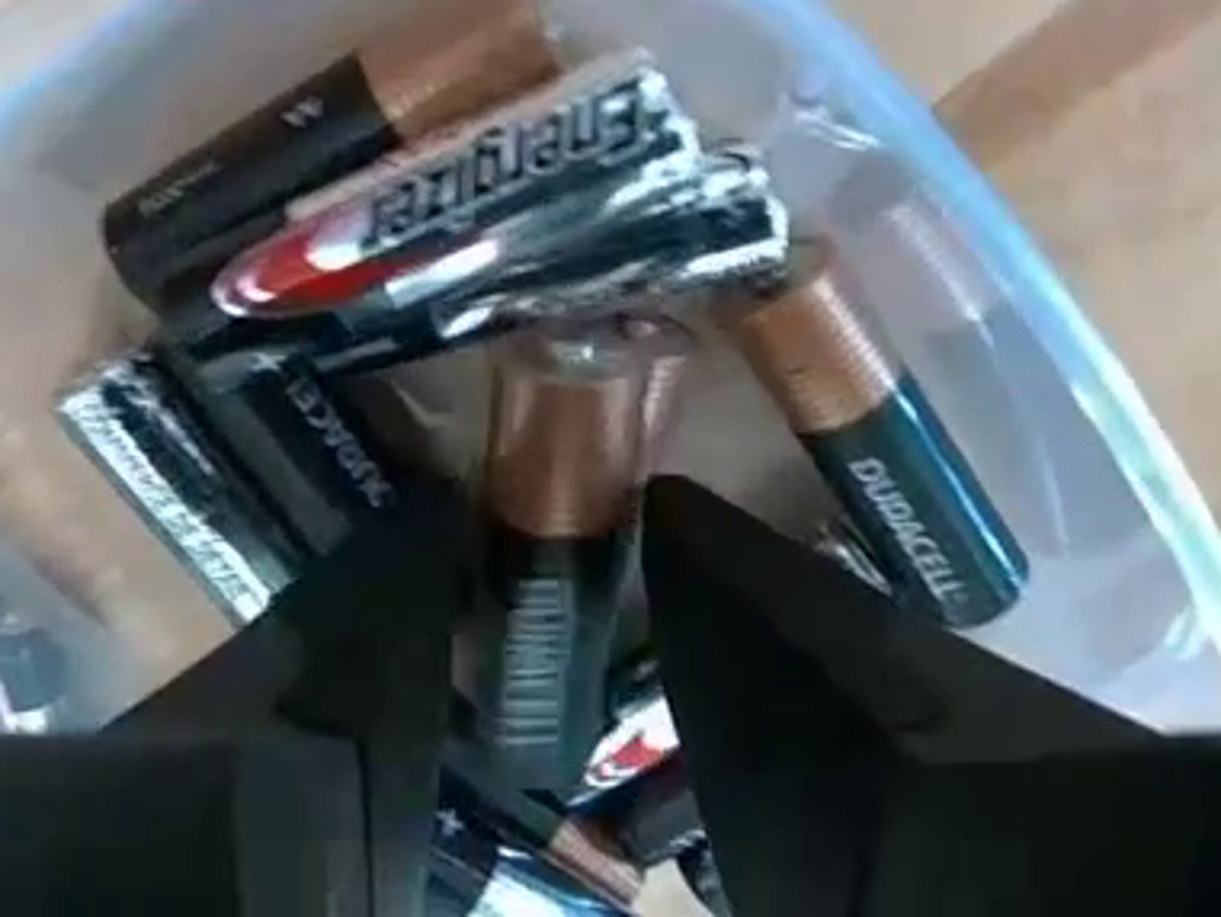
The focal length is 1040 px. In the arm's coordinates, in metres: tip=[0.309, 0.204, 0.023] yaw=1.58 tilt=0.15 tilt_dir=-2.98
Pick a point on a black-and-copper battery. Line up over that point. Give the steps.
Black-and-copper battery: at (565, 463)
Spot straight below the gripper: (557, 528)
Offset right in the picture ≈ 0.000 m
Offset up in the picture ≈ 0.009 m
Picture right, in the arm's axes = (cos(yaw), sin(yaw)) = (cos(1.58), sin(1.58)) = (-0.009, 1.000)
Picture up, in the arm's axes = (-sin(yaw), cos(yaw)) = (-1.000, -0.009)
Move = offset right * picture right + offset up * picture up = 0.000 * (-0.009, 1.000) + 0.009 * (-1.000, -0.009) = (-0.009, 0.000) m
Target = tip + move = (0.309, 0.204) + (-0.009, 0.000) = (0.300, 0.204) m
Length of the move = sqrt((-0.009)^2 + 0.000^2) = 0.009 m
Already lined up (within 0.02 m)? 0.009 < 0.02, so yes
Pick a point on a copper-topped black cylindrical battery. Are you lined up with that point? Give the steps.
Copper-topped black cylindrical battery: at (844, 389)
Spot straight below the gripper: (557, 528)
Offset right in the picture ≈ 0.028 m
Offset up in the picture ≈ 0.016 m
Picture right, in the arm's axes = (cos(yaw), sin(yaw)) = (cos(1.58), sin(1.58)) = (-0.009, 1.000)
Picture up, in the arm's axes = (-sin(yaw), cos(yaw)) = (-1.000, -0.009)
Move = offset right * picture right + offset up * picture up = 0.028 * (-0.009, 1.000) + 0.016 * (-1.000, -0.009) = (-0.016, 0.028) m
Target = tip + move = (0.309, 0.204) + (-0.016, 0.028) = (0.293, 0.232) m
Length of the move = sqrt((-0.016)^2 + 0.028^2) = 0.032 m
Lined up (within 0.02 m)? 0.032 >= 0.02, so no
